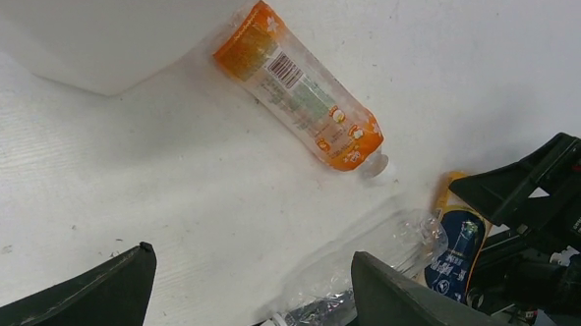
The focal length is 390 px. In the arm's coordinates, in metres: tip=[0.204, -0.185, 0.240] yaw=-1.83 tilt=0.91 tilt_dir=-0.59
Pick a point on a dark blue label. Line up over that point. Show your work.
Dark blue label: at (446, 277)
Spot straight below the gripper: (168, 222)
Error right in the image ≈ 0.294 m
Error up in the image ≈ -0.063 m
Image right, in the arm's axes = (cos(yaw), sin(yaw)) = (cos(-1.83), sin(-1.83)) = (-0.256, -0.967)
Image up, in the arm's axes = (-sin(yaw), cos(yaw)) = (0.967, -0.256)
Move = error right · image right + error up · image up = 0.294 · (-0.256, -0.967) + (-0.063) · (0.967, -0.256) = (-0.136, -0.268) m
Target = tip + move = (0.204, -0.185) + (-0.136, -0.268) = (0.068, -0.453) m
Distance to move = √((-0.136)² + (-0.268)²) = 0.301 m
Lined up to begin with (within 0.02 m)? 0.301 ≥ 0.02, so no
